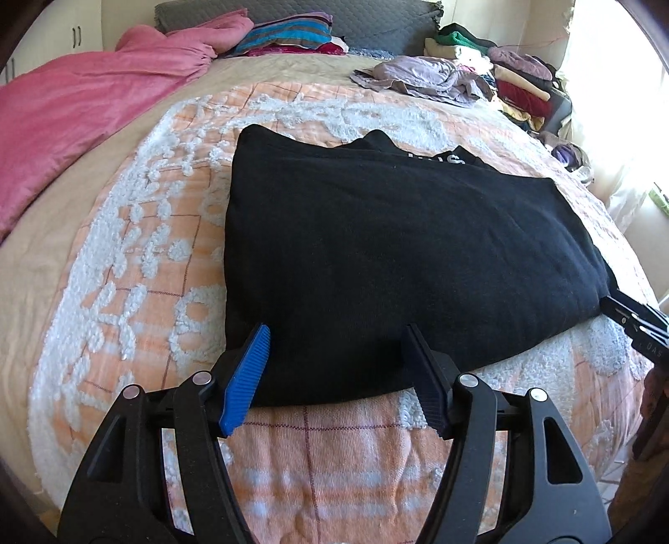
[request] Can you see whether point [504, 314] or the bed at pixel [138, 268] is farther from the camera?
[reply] The bed at pixel [138, 268]
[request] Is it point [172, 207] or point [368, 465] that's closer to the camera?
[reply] Point [368, 465]
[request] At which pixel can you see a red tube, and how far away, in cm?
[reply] Not found
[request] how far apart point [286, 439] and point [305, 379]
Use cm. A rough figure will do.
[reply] 3 centimeters
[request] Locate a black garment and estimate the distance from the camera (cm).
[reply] [397, 250], 15 centimeters
